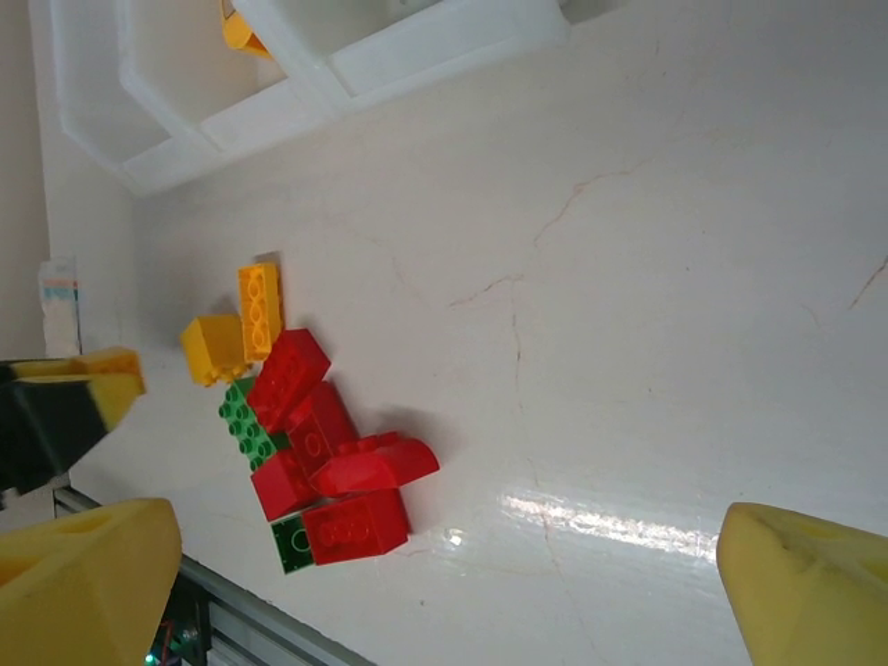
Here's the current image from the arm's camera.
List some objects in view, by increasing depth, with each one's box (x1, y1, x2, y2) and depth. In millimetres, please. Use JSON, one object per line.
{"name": "white plastic bin", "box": [233, 0, 569, 112], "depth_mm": 234}
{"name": "red toy brick", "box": [309, 436, 440, 498], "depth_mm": 264}
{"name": "red toy brick", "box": [302, 490, 409, 565], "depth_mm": 282}
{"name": "yellow toy brick", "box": [221, 0, 271, 60], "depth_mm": 309}
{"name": "red toy brick", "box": [287, 382, 358, 477], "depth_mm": 311}
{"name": "red toy brick", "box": [247, 329, 330, 434], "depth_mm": 319}
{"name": "red toy brick", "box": [251, 450, 319, 522], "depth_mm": 320}
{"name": "green toy brick", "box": [272, 515, 314, 574], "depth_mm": 331}
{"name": "yellow toy brick", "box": [239, 264, 283, 362], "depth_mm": 353}
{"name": "green toy brick", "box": [219, 377, 289, 470], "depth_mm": 358}
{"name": "yellow toy brick", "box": [180, 315, 250, 387], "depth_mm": 367}

